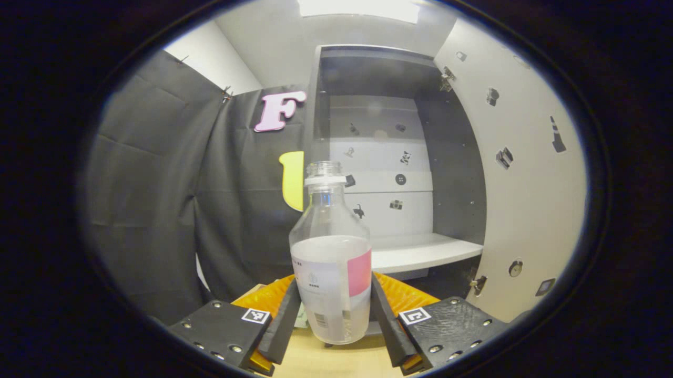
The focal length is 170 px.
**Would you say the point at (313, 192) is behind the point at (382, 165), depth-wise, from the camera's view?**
No.

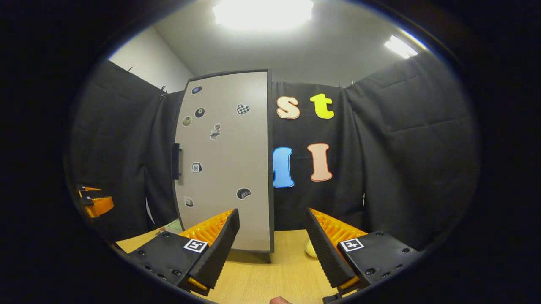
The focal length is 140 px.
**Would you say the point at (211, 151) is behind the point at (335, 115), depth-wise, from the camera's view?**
No.

